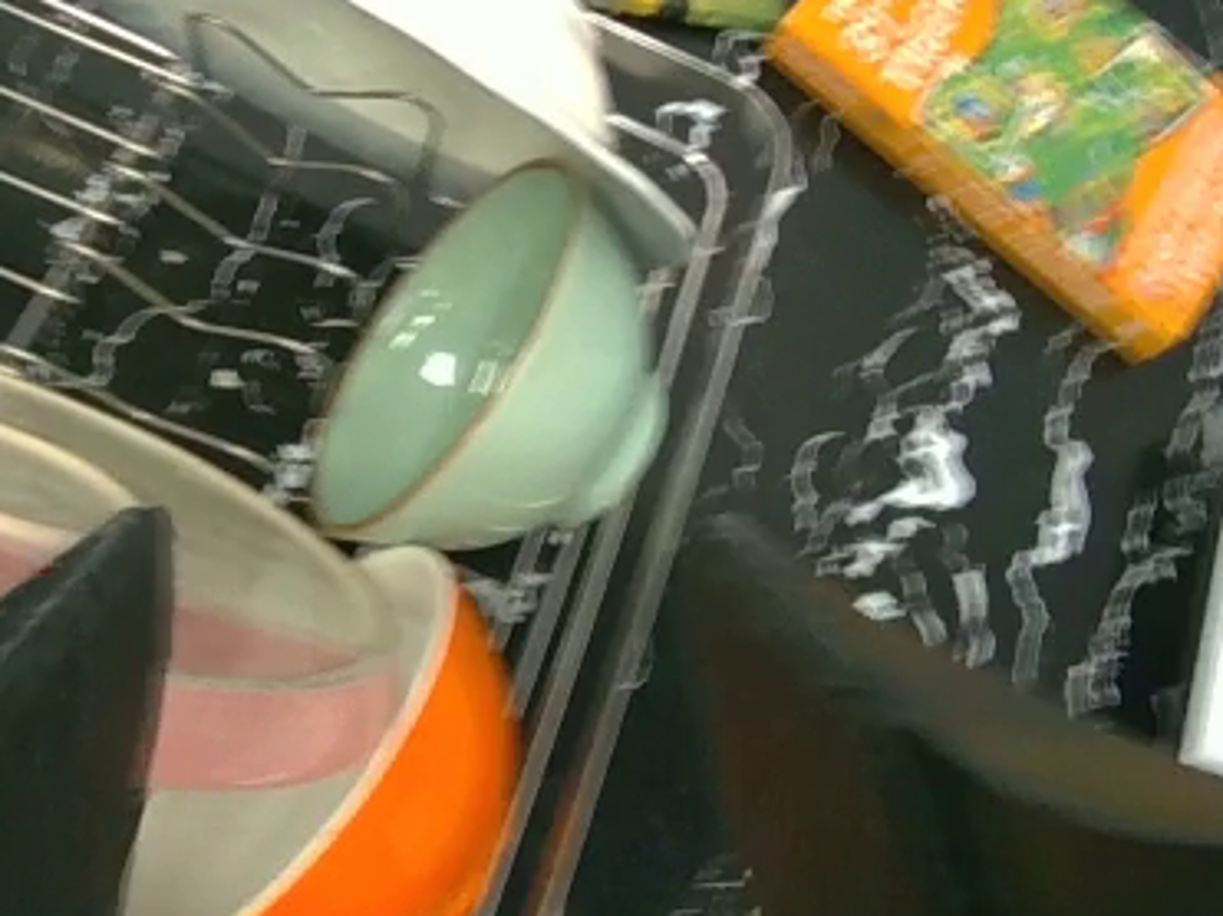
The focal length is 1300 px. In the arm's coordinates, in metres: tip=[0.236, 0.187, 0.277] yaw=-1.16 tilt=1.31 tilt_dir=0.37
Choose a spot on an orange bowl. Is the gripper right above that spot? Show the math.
Orange bowl: at (301, 884)
Spot straight below the gripper: (338, 716)
Offset right in the image ≈ -0.005 m
Offset up in the image ≈ -0.028 m
Image right, in the arm's axes = (cos(yaw), sin(yaw)) = (cos(-1.16), sin(-1.16)) = (0.399, -0.917)
Image up, in the arm's axes = (-sin(yaw), cos(yaw)) = (0.917, 0.399)
Move = offset right × image right + offset up × image up = -0.005 × (0.399, -0.917) + (-0.028) × (0.917, 0.399) = (-0.028, -0.007) m
Goal = tip + move = (0.236, 0.187) + (-0.028, -0.007) = (0.208, 0.180) m
Distance to move = √((-0.028)² + (-0.007)²) = 0.029 m
Lined up (within 0.02 m)? 0.029 ≥ 0.02, so no
